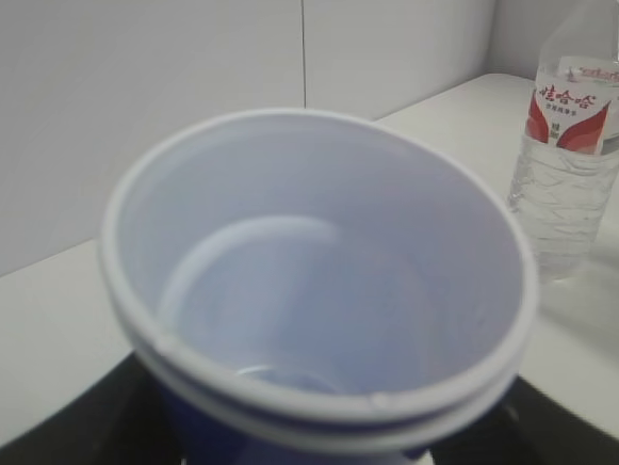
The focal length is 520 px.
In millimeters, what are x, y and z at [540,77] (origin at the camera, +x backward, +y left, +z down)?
(-343, -149, -100)

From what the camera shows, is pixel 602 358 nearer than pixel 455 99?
Yes

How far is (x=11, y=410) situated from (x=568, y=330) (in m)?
0.36

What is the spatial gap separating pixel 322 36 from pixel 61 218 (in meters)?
0.31

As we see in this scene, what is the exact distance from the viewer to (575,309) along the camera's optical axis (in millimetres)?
386

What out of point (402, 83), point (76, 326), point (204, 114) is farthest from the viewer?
point (402, 83)

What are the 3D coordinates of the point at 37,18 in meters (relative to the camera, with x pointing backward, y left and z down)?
(-0.353, 0.185, -0.146)

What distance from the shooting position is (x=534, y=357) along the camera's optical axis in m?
0.35

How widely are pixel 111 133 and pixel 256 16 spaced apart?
17.1cm

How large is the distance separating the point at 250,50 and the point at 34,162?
0.707 feet

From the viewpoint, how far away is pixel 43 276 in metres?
0.41

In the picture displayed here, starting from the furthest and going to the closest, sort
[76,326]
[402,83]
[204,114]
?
[402,83] > [204,114] > [76,326]

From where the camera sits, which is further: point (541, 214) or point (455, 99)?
point (455, 99)

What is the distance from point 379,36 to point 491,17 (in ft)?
0.84

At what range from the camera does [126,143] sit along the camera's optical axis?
44.0 cm

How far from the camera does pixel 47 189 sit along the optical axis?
0.41 meters

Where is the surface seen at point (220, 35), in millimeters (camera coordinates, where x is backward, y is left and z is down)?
(-460, 79, -174)

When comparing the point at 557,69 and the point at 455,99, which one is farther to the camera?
the point at 455,99

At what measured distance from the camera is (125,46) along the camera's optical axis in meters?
0.40

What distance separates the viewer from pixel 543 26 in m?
0.74

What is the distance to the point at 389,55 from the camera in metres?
0.64

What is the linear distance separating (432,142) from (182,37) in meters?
0.31

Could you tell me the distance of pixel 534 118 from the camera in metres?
0.35
